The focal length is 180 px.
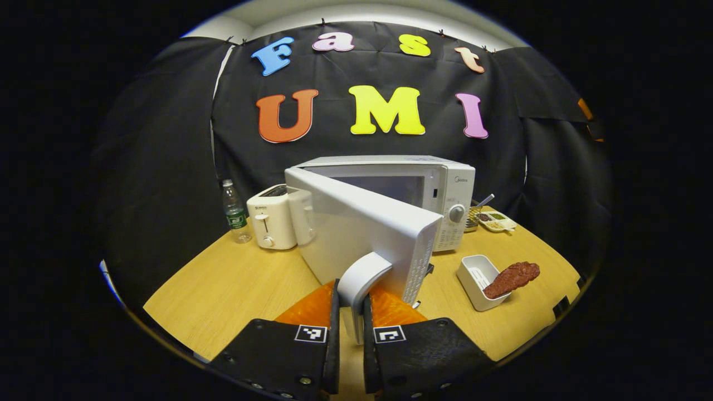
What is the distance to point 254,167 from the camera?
2.293ft

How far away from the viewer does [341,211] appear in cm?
15.7

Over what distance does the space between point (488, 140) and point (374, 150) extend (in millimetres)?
629

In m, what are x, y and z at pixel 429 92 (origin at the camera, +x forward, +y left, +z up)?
(0.655, -0.366, 0.613)

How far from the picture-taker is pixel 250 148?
67.2 centimetres

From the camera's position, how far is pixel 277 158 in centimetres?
70.8

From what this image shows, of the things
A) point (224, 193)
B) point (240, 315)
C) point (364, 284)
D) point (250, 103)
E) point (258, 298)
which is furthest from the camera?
point (250, 103)

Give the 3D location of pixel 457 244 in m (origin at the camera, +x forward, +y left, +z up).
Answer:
(0.380, -0.257, -0.119)

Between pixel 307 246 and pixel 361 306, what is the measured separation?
22.0cm

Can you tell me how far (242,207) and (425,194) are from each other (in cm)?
48.8

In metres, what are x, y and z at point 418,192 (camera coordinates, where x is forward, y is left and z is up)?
(0.392, -0.148, 0.027)

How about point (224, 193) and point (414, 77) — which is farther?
point (414, 77)

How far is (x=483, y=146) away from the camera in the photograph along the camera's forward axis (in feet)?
2.29

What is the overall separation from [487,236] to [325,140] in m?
0.74

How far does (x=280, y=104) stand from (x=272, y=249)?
0.69 meters

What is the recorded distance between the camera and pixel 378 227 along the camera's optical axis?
12.0 centimetres

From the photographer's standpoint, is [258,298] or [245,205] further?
[245,205]

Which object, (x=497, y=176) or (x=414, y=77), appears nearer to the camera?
(x=414, y=77)

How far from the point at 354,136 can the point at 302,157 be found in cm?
24.8

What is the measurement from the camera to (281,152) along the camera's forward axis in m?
0.70

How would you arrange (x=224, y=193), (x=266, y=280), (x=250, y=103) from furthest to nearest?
(x=250, y=103) → (x=224, y=193) → (x=266, y=280)

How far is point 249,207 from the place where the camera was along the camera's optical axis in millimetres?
389

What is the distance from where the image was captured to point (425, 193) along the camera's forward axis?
0.36m
